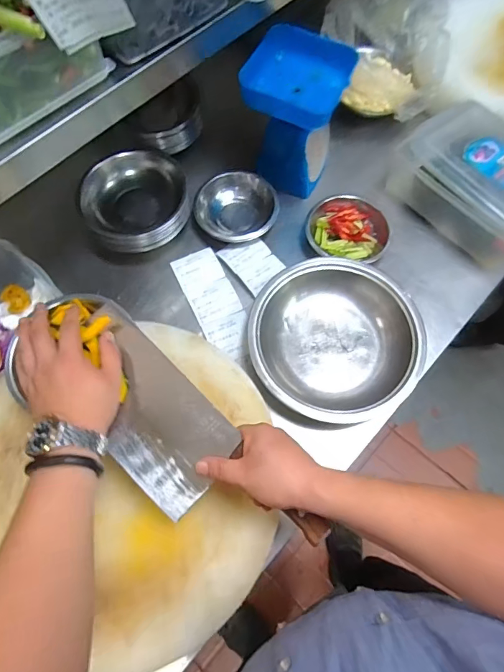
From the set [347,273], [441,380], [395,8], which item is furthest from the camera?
[441,380]

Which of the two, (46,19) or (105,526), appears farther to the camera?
(105,526)

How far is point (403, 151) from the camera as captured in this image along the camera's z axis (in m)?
0.705

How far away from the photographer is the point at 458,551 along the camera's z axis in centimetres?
31.3

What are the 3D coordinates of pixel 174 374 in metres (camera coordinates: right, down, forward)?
(-0.089, 0.044, 0.472)

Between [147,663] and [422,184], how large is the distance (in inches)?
31.66

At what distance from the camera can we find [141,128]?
0.753 m

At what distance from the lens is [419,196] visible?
0.745 metres

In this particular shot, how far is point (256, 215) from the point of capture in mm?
766

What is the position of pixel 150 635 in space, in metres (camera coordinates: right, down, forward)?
(-0.111, 0.326, 0.447)

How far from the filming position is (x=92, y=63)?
463 millimetres

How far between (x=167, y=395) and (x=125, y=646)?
27.2cm

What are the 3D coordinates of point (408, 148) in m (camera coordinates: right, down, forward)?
(0.265, -0.319, 0.698)

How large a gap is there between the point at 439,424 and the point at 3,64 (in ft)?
4.507

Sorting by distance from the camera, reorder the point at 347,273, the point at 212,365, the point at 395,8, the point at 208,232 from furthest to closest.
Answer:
the point at 395,8 → the point at 208,232 → the point at 347,273 → the point at 212,365

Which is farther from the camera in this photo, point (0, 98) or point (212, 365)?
point (212, 365)

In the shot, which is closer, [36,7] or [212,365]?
[36,7]

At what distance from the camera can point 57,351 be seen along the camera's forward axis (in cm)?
44.7

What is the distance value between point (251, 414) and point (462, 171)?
52.0cm

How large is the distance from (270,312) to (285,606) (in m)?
0.998

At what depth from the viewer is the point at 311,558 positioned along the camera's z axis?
3.987 feet

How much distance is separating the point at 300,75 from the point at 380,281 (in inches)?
14.45

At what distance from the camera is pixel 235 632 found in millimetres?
1108
